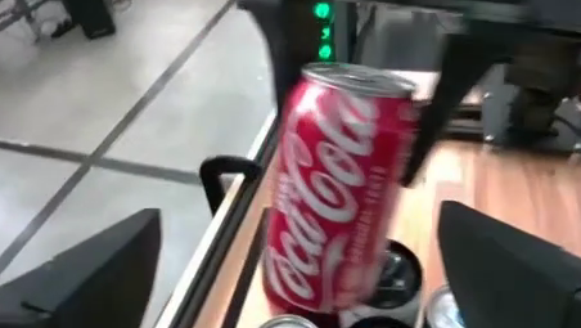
* **camera range to the spot at pixel (x=545, y=187):** 58.0 cm
* **depth at the red can at (x=334, y=203):** 20.3 cm
* **the spot at pixel (x=148, y=103) depth estimate:** 247.3 cm
* **d(the spot at pixel (x=427, y=89), the red can at (x=334, y=203)):** 62.3 cm
